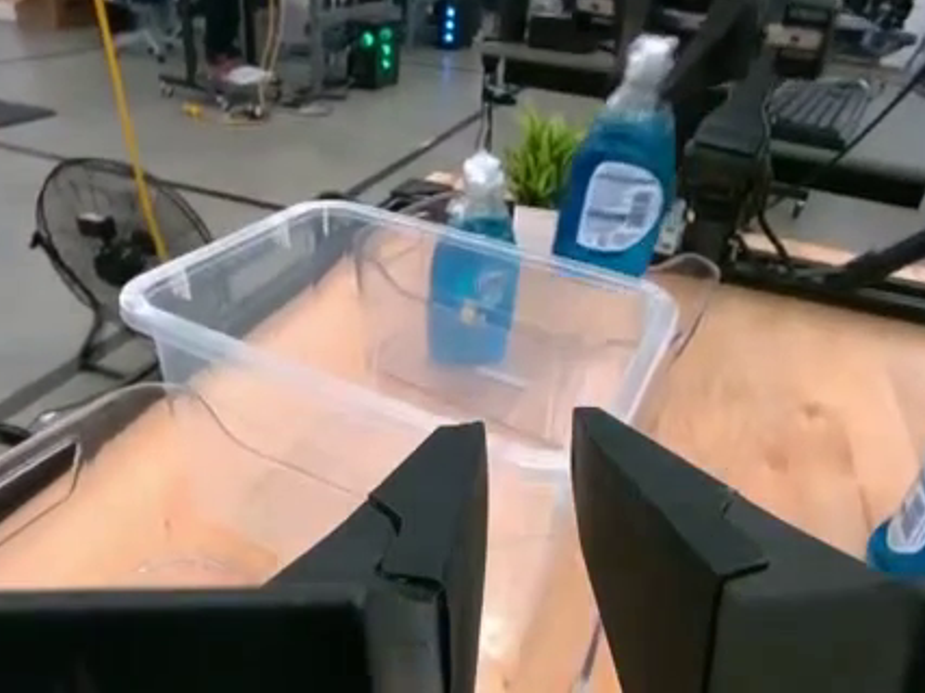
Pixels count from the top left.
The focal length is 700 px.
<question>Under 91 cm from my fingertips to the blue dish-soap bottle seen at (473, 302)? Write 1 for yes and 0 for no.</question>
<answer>1</answer>
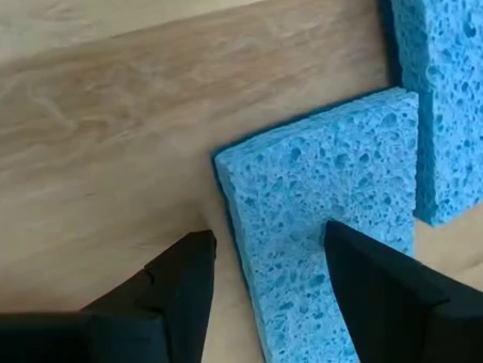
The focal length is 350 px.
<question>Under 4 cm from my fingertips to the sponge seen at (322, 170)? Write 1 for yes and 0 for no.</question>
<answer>1</answer>
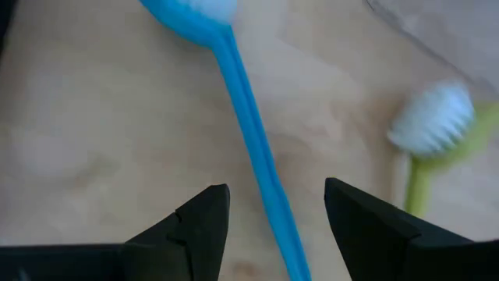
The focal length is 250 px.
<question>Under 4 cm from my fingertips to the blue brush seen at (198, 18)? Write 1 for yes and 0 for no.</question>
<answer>0</answer>
